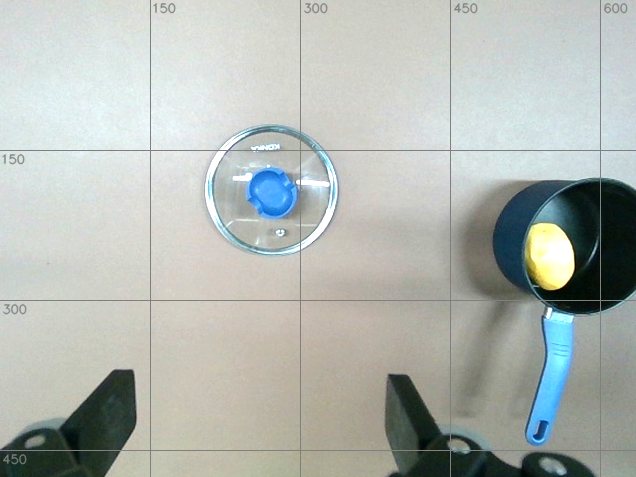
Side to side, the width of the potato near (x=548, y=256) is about 6 centimetres.
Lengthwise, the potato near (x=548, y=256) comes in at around 9 centimetres.
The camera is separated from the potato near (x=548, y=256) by 53 centimetres.
